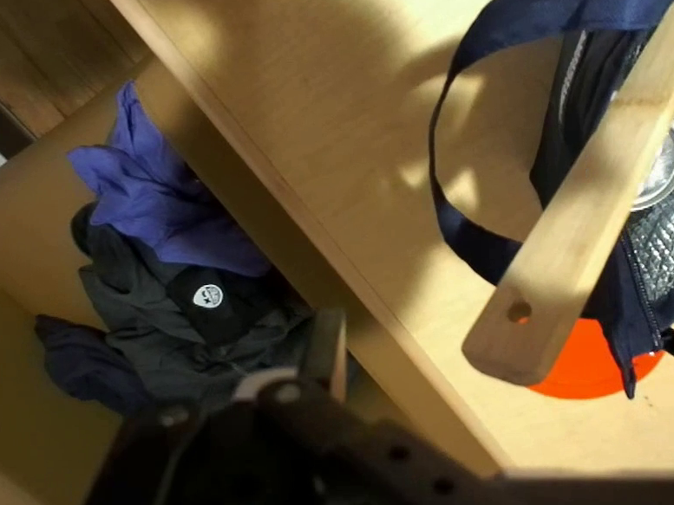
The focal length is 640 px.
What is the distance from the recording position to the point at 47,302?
1038 mm

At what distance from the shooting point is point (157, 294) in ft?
2.731

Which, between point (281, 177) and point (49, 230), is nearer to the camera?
point (281, 177)

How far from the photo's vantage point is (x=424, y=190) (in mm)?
514

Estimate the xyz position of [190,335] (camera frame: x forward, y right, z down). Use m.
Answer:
(0.854, -0.190, 0.109)

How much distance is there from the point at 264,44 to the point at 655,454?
1.781 ft

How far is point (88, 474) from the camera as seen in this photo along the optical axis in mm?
1014

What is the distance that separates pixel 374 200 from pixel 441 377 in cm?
19.7

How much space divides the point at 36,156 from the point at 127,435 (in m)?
0.957

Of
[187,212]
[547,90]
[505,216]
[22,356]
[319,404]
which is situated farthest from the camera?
[22,356]

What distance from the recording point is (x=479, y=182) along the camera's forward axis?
503 mm

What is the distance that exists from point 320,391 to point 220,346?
2.566ft

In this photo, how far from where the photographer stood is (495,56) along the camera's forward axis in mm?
454

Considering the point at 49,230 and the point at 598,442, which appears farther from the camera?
the point at 49,230

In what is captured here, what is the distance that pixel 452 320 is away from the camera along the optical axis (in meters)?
0.574

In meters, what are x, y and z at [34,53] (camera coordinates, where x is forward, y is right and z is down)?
(1.348, -0.603, -0.400)

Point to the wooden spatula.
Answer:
(592, 216)

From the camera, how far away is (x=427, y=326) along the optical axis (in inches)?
22.92
